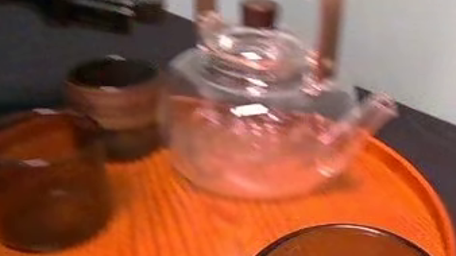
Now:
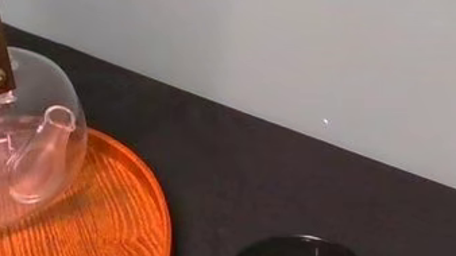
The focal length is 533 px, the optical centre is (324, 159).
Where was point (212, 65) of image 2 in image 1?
[428, 81]
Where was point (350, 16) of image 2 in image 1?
out of view
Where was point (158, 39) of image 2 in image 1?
[376, 55]
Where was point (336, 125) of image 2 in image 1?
out of view
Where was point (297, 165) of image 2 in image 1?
out of view
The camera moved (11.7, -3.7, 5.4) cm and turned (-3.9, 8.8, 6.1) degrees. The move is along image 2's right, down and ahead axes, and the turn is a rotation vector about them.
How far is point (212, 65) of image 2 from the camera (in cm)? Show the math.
Same point in image 1: (428, 81)
Lens distortion: small
Corrected for the turn = (428, 81) rotated by (3.9, -8.8, -6.1) degrees = (335, 39)
Disparity in x = 335 − 212 = 123 px
Pixels from centre = 335 − 324 = 11 px
Depth = (focal length × move right − pixels from centre × move ahead) ÷ disparity = (533 × 11.7 − 11 × 5.4) ÷ 123 = (6236.1 − 59.4) ÷ 123 = 6176.7 ÷ 123 = 50.2 cm
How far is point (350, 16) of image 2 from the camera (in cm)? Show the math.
Same point in image 1: out of view, so can't triangulate
Depth ≈ 40.9 cm
